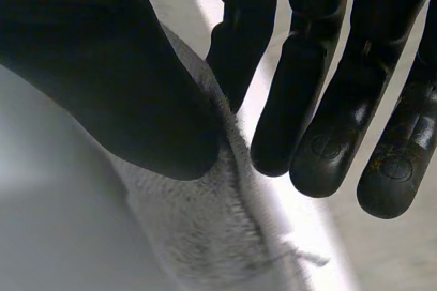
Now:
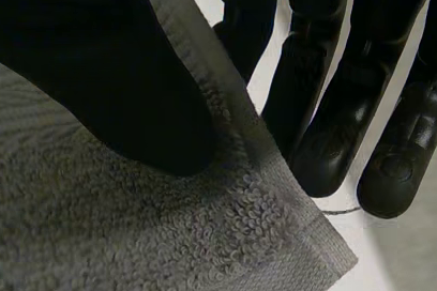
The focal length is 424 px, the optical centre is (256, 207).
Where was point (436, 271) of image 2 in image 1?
out of view
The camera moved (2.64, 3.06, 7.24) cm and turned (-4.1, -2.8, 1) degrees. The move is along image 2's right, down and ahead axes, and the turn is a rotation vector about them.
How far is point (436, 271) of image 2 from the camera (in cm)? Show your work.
Same point in image 1: out of view, so can't triangulate
Depth ≈ 57.3 cm
